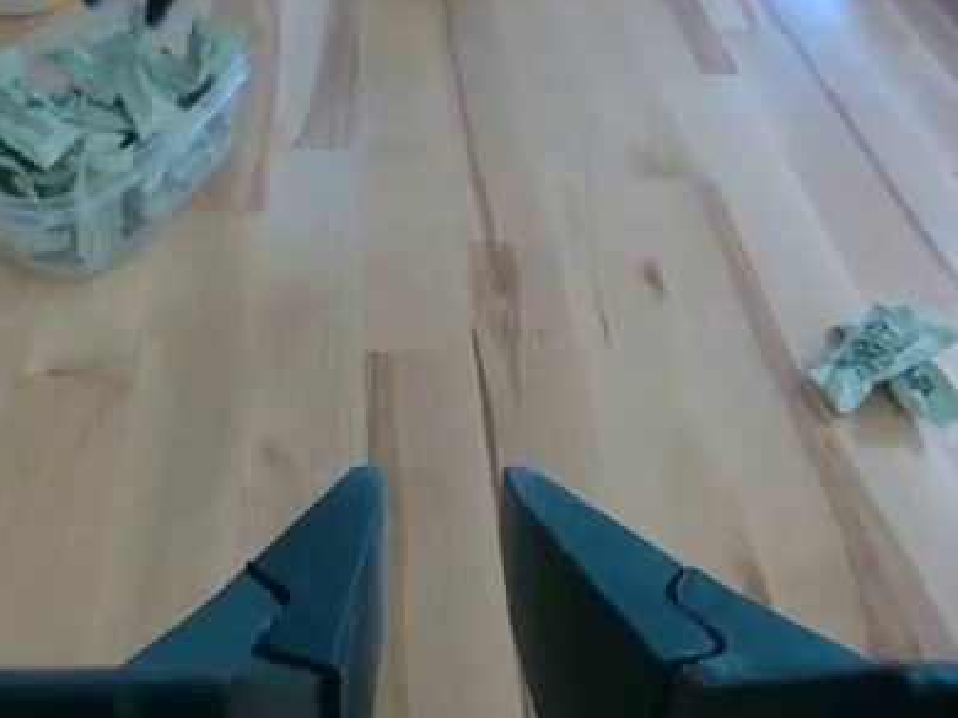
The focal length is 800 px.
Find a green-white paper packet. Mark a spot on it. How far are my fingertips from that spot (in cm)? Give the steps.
Where the fingertips would meet: pixel (460, 512), depth ≈ 10.9 cm
Green-white paper packet: pixel (897, 338), depth ≈ 31.1 cm
Ahead = object depth - fingertip depth = 31.1 - 10.9 = 20.2 cm
Right of the fingertips ≈ 19.1 cm
Down from the fingertips ≈ -3.3 cm
Straight-line distance = √(ahead² + right² + down²) = √(20.2² + 19.1² + (-3.3)²) = 28.0 cm
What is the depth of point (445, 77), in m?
0.437
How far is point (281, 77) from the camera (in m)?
0.430
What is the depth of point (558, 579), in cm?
8.8
